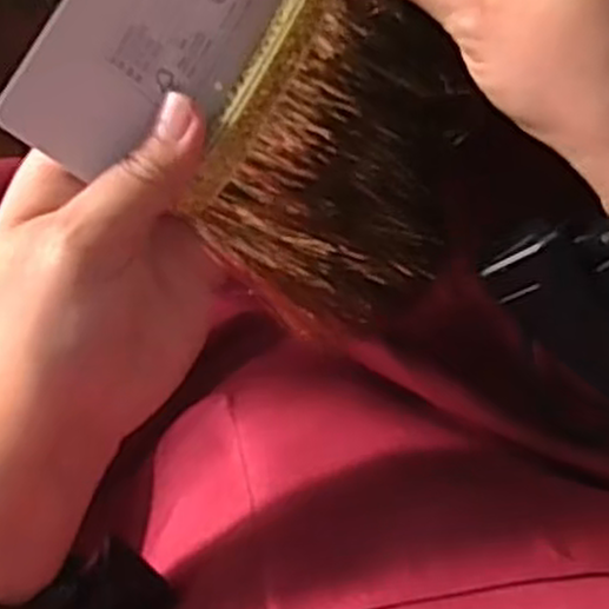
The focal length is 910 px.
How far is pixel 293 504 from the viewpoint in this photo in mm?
344

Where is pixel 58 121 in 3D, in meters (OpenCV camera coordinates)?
(-0.070, -0.052, 0.260)

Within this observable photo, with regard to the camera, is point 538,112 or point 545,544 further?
point 545,544

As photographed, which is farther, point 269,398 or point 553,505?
point 269,398

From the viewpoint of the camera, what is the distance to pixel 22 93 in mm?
253

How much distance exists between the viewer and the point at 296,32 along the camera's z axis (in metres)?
0.280

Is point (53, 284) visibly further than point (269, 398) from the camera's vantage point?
No

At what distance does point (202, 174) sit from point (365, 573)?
0.143m

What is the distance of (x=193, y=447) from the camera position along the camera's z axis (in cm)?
41.8

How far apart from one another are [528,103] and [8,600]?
0.739 ft

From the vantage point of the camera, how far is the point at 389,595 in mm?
296

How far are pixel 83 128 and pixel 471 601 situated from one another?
18.9 cm

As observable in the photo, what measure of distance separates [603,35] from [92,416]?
0.186 metres

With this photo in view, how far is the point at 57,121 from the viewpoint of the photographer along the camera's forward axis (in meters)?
0.259

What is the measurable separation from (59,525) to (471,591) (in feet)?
0.446

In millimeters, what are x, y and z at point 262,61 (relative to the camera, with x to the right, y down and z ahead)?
(-13, -73, 276)

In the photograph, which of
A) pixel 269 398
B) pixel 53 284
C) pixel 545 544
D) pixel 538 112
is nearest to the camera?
pixel 53 284

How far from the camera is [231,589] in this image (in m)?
0.319

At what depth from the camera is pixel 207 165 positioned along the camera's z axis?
27.3cm

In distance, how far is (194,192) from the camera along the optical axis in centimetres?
27.5

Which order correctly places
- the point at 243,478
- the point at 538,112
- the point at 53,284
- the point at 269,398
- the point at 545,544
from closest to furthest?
the point at 53,284 < the point at 538,112 < the point at 545,544 < the point at 243,478 < the point at 269,398

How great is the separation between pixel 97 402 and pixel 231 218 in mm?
72

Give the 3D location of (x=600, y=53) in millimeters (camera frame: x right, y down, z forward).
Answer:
(83, -71, 258)
